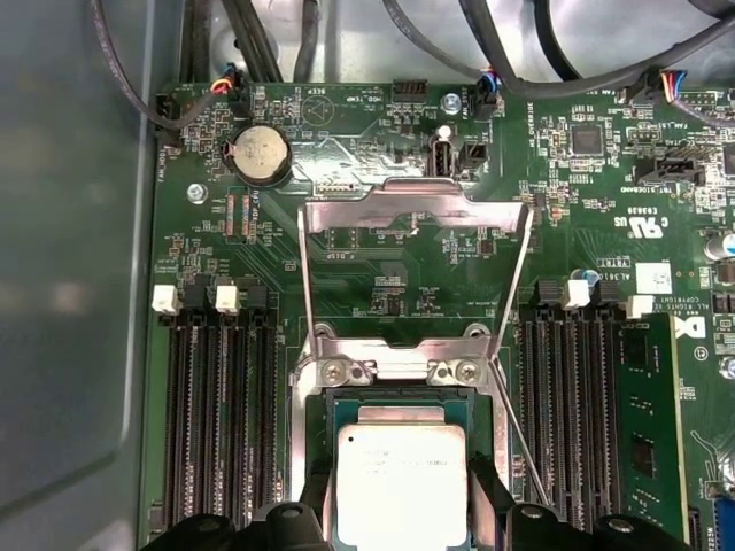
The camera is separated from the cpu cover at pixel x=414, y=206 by 0.12m.
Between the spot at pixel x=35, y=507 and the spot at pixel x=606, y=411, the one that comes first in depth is the spot at pixel x=35, y=507.
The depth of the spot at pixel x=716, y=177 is 0.17m.
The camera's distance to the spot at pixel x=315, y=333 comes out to 0.16m.
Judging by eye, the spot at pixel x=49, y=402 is 0.12m from the camera.
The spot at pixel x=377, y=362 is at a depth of 0.16m.
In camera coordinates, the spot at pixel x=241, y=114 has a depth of 0.17m.
